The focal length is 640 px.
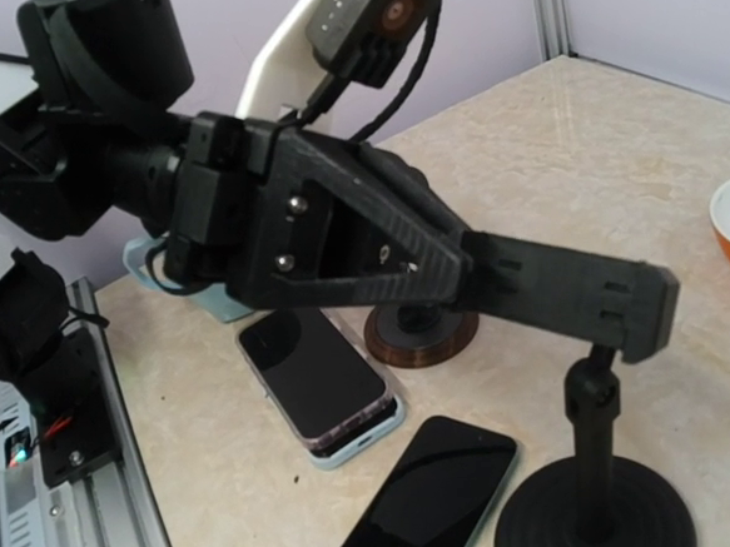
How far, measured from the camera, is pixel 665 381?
0.404 metres

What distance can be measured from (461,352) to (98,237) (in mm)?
467

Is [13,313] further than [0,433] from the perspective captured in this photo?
No

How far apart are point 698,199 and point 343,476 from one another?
39.6 cm

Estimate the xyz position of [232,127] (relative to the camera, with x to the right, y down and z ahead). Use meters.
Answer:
(-0.046, -0.051, 0.217)

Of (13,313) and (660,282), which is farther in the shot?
(13,313)

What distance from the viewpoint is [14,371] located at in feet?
1.550

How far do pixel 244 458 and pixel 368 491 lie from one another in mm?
103

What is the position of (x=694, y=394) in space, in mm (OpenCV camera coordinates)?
(217, 80, 389)

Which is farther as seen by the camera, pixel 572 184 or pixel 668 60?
pixel 668 60

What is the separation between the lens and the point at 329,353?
0.479 meters

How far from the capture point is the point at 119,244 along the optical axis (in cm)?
73.4

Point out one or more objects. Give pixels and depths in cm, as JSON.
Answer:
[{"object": "clamp", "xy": [571, 296], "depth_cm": 19.2}]

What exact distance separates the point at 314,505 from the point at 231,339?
0.204 metres

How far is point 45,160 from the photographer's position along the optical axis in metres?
0.290

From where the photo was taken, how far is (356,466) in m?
0.420

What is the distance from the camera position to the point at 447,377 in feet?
1.517

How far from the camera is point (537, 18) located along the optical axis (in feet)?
2.876
